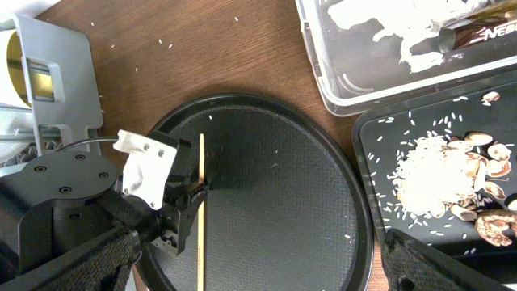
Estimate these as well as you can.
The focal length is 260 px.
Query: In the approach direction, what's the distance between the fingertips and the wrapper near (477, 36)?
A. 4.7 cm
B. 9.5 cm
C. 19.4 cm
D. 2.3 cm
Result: C
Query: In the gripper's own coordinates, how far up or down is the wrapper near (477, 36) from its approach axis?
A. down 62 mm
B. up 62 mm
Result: B
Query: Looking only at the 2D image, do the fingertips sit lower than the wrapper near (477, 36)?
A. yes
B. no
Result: A
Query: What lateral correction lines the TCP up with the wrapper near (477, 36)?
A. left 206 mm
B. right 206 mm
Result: B
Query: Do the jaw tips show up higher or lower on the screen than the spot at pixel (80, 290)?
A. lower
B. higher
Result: B
